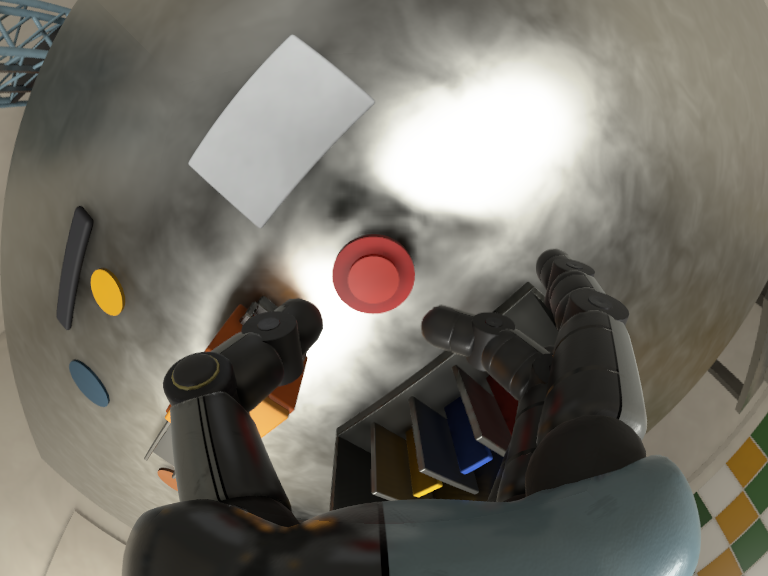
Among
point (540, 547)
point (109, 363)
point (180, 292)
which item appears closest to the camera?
point (540, 547)

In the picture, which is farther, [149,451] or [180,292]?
[149,451]

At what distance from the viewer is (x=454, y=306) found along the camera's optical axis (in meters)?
0.238

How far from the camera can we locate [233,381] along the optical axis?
0.094 m

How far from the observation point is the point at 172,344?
0.802 ft

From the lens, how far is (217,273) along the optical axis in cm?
21.7

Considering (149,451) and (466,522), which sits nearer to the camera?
(466,522)

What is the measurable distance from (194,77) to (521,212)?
269 millimetres

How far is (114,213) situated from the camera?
0.613 ft

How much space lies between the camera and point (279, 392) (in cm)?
18.1

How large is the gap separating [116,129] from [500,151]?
1.031ft

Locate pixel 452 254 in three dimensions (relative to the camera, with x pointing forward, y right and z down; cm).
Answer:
(21.9, 5.1, -2.5)

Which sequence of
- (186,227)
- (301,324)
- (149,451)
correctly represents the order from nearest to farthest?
(301,324) < (186,227) < (149,451)

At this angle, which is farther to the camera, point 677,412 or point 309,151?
point 677,412

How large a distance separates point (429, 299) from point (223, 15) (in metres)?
0.278

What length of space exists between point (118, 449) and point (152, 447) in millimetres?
223

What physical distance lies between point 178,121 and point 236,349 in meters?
0.187

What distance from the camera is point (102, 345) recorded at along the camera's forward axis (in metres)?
0.245

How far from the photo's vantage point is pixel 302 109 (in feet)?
0.549

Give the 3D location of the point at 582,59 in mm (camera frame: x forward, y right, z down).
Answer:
(152, 158, -182)

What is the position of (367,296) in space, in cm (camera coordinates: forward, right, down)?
(21.5, -1.2, 0.6)

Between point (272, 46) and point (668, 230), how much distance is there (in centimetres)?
39.9

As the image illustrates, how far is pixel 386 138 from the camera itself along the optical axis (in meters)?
0.183
